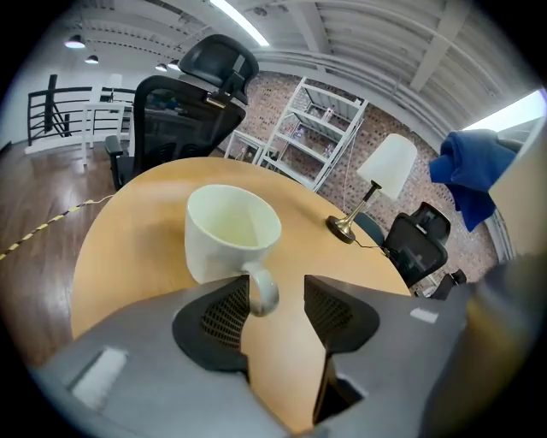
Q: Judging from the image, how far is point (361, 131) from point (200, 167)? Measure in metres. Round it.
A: 2.43 metres
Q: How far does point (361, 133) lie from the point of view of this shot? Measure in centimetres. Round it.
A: 166 centimetres
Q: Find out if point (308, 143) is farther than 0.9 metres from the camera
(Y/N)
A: Y
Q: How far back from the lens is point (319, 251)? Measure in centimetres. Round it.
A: 29 centimetres
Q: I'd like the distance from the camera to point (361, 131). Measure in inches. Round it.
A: 65 inches
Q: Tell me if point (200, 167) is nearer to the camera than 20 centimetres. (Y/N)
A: N
